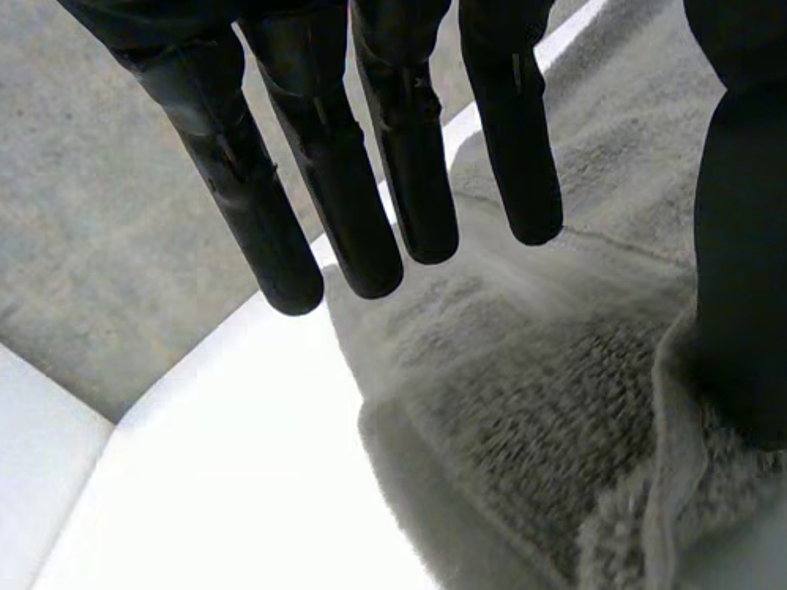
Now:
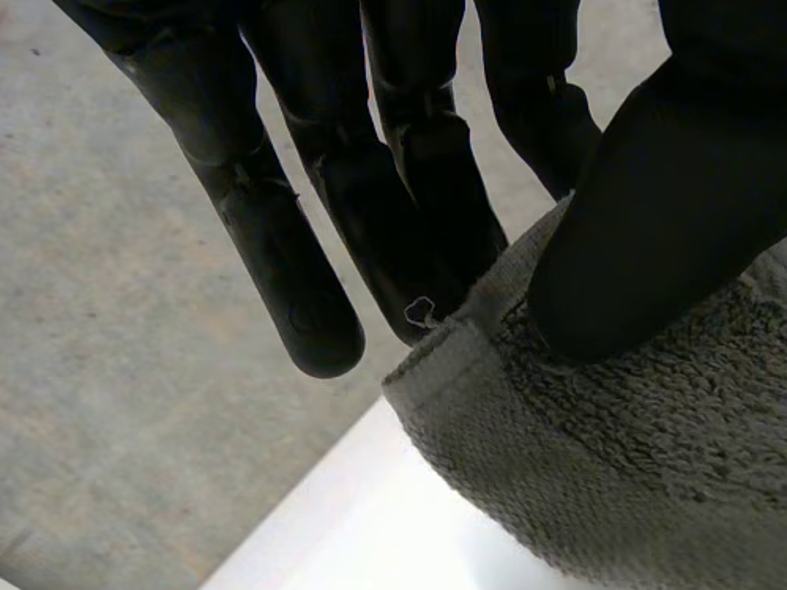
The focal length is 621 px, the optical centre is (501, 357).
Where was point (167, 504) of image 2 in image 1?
[138, 297]
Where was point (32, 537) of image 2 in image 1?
[20, 310]
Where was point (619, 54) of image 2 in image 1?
out of view
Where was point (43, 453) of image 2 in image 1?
[27, 238]
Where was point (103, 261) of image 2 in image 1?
[78, 66]
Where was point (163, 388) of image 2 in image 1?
[134, 193]
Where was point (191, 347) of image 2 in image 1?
[160, 159]
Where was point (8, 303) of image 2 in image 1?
out of view
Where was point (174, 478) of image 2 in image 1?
[144, 276]
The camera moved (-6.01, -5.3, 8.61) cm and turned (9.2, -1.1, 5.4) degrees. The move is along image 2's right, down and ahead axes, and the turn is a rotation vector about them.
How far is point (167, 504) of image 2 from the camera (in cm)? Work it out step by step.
Match in image 1: (138, 297)
Lens distortion: small
Without the rotation = (138, 297) rotated by (-9.2, 1.1, -5.4) degrees = (154, 431)
Shift in y = 431 - 504 = -73 px
Pixels from centre = 431 - 357 = 74 px
Depth = (focal length * move down - pixels from centre * move ahead) / shift = (621 * (-5.3) - 74 * 8.61) / (-73) = (-3291.3 - 637.14) / (-73) = -3928.44 / (-73) = 53.8 cm
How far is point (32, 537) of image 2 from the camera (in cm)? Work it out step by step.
Match in image 1: (20, 310)
Lens distortion: small
Without the rotation = (20, 310) rotated by (-9.2, 1.1, -5.4) degrees = (38, 454)
Shift in y = 454 - 537 = -83 px
Pixels from centre = 454 - 357 = 97 px
Depth = (focal length * move down - pixels from centre * move ahead) / shift = (621 * (-5.3) - 97 * 8.61) / (-83) = (-3291.3 - 835.17) / (-83) = -4126.47 / (-83) = 49.7 cm
